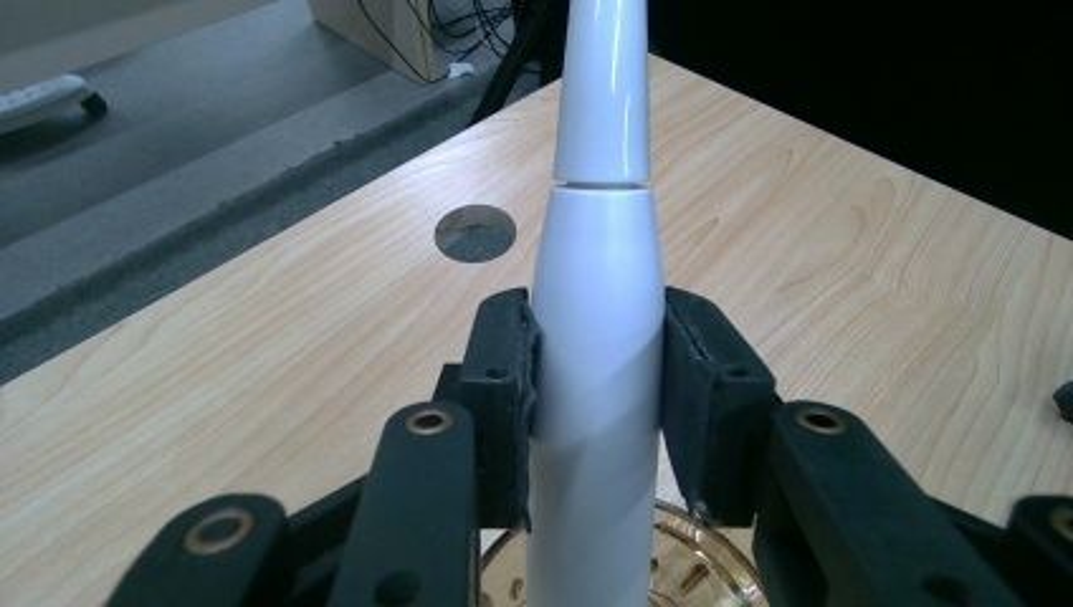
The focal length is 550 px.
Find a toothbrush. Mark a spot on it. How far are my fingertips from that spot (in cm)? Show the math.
Where the fingertips would meet: pixel (583, 340), depth ≈ 11.4 cm
Toothbrush: pixel (598, 284), depth ≈ 8.6 cm
Ahead = object depth - fingertip depth = 8.6 - 11.4 = -2.8 cm
Right of the fingertips ≈ 0.0 cm
Down from the fingertips ≈ -1.0 cm
Distance = √(ahead² + right² + down²) = √((-2.8)² + 0.0² + (-1.0)²) = 3.0 cm
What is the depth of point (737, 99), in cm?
41.7
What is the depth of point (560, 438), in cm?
9.2
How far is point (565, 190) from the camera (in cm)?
9.0
